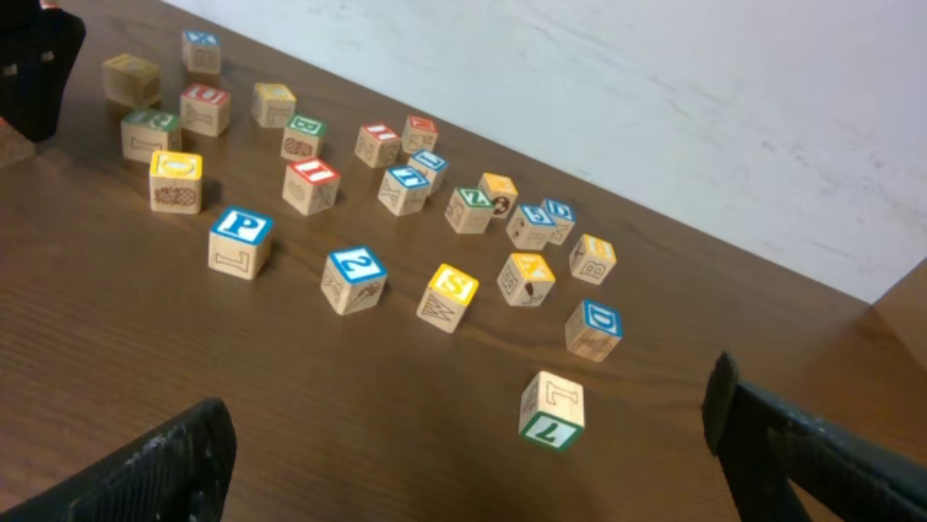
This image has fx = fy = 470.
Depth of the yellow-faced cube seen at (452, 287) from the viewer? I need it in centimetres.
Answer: 31.9 centimetres
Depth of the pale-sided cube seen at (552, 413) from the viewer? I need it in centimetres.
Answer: 26.9 centimetres
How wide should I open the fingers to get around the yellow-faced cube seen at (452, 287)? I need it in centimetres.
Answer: 2.8 centimetres
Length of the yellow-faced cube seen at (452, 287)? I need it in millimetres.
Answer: 42 millimetres
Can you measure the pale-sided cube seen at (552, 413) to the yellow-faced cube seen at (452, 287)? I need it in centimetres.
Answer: 10.3 centimetres
